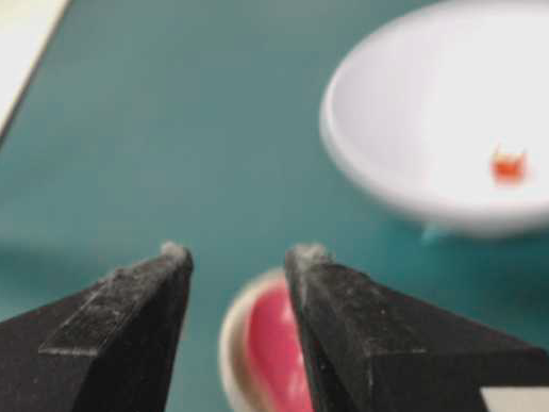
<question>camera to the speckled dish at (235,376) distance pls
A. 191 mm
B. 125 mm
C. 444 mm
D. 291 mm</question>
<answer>D</answer>
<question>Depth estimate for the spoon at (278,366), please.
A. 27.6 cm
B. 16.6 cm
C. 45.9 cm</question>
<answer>A</answer>
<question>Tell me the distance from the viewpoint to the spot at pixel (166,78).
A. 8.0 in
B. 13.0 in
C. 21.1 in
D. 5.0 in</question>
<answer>C</answer>
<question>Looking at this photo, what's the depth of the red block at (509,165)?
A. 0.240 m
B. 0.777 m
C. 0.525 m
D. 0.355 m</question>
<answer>D</answer>
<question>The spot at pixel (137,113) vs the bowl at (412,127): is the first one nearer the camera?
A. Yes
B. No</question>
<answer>B</answer>
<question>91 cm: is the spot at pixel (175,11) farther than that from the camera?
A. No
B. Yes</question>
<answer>A</answer>
